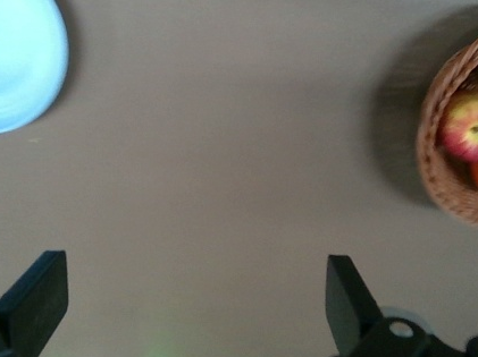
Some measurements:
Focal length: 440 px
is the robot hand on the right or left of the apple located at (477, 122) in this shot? Left
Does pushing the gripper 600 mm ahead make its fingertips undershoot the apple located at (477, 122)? No
